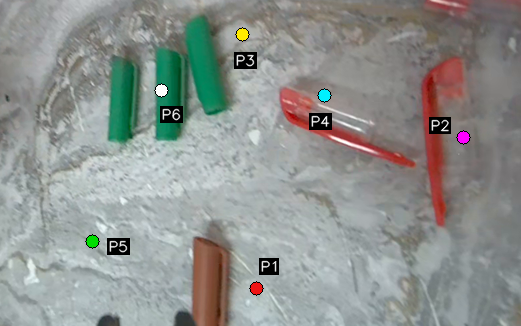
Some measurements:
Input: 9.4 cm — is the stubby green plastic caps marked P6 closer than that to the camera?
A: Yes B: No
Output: B
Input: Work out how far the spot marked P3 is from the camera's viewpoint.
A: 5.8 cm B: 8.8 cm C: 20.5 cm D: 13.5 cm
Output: C
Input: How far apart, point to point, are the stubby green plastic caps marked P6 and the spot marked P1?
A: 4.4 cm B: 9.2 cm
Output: B
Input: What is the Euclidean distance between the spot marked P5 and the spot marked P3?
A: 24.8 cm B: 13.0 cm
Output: B
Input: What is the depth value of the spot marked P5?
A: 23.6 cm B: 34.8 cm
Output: A
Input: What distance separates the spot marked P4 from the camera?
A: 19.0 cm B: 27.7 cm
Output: A
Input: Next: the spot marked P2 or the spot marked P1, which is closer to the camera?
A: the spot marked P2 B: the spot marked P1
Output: A
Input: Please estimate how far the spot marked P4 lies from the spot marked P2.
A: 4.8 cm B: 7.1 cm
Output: A
